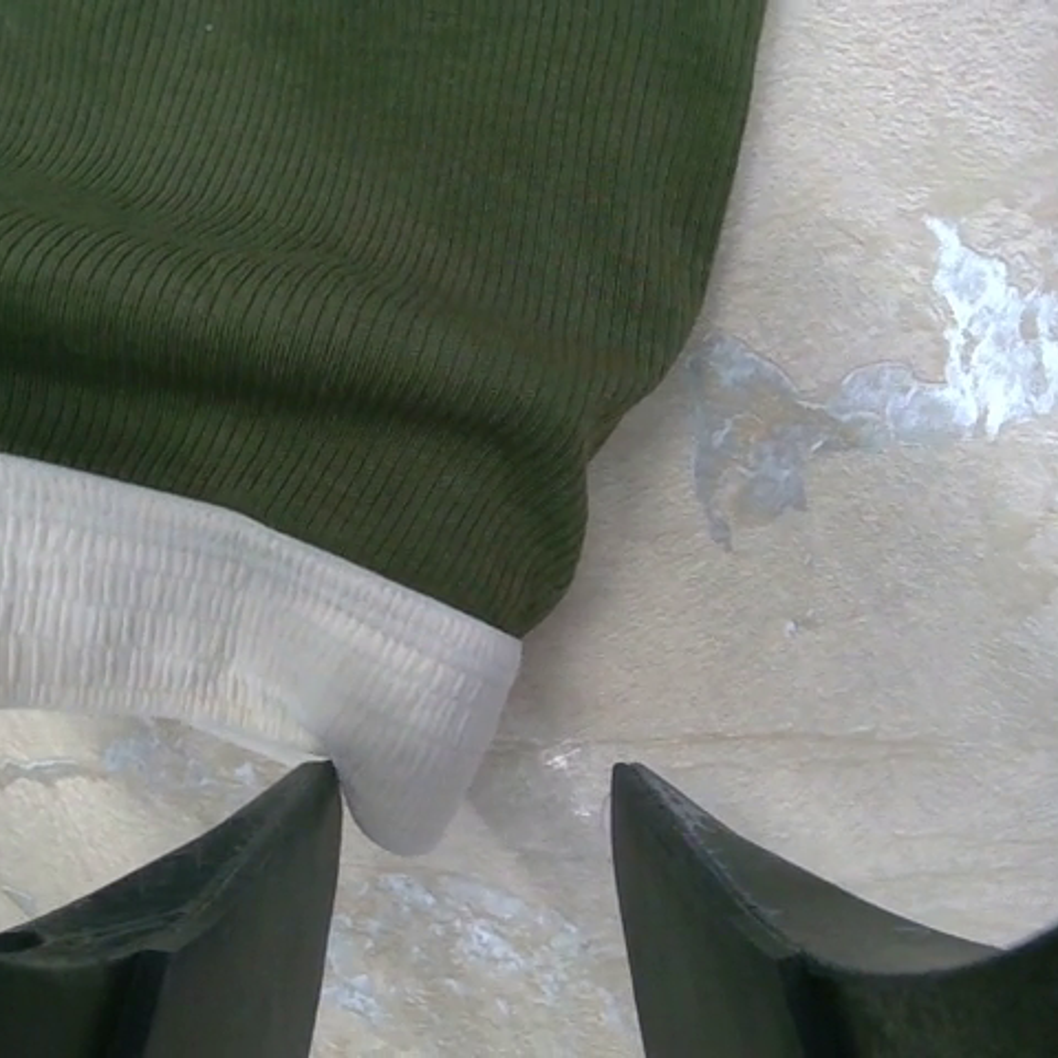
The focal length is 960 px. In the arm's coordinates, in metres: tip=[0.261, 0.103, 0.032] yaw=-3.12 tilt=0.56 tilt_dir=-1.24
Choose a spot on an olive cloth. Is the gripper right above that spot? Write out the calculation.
Olive cloth: pixel (241, 263)
Where the gripper would land: (477, 768)
Gap right in the image: about -0.031 m
Gap up in the image: about 0.077 m
Image right, in the arm's axes = (cos(yaw), sin(yaw)) = (cos(-3.12), sin(-3.12)) = (-1.000, -0.022)
Image up, in the arm's axes = (-sin(yaw), cos(yaw)) = (0.022, -1.000)
Move = gap right * image right + gap up * image up = -0.031 * (-1.000, -0.022) + 0.077 * (0.022, -1.000) = (0.033, -0.076) m
Goal = tip + move = (0.261, 0.103) + (0.033, -0.076) = (0.294, 0.027) m
Distance to move = sqrt(0.033^2 + (-0.076)^2) = 0.083 m
Lined up (within 0.02 m)? 0.083 >= 0.02, so no
